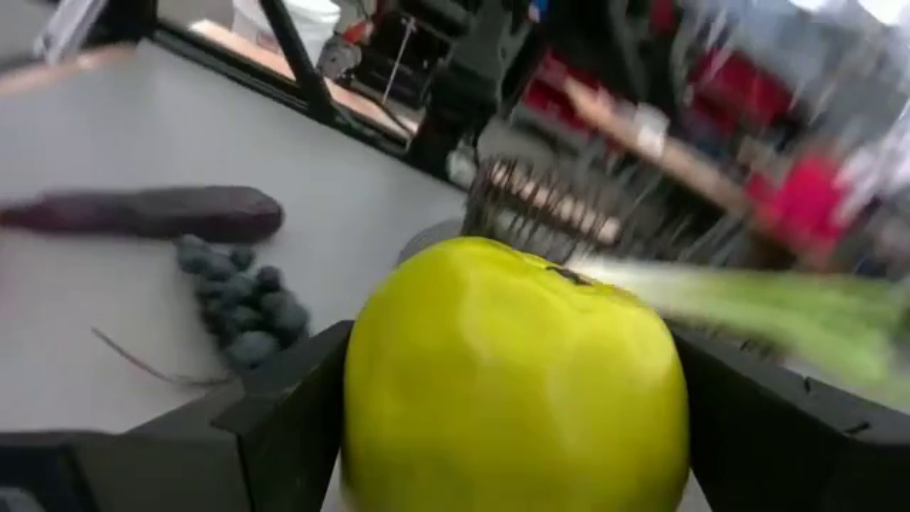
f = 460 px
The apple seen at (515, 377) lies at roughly 3 inches from the camera.
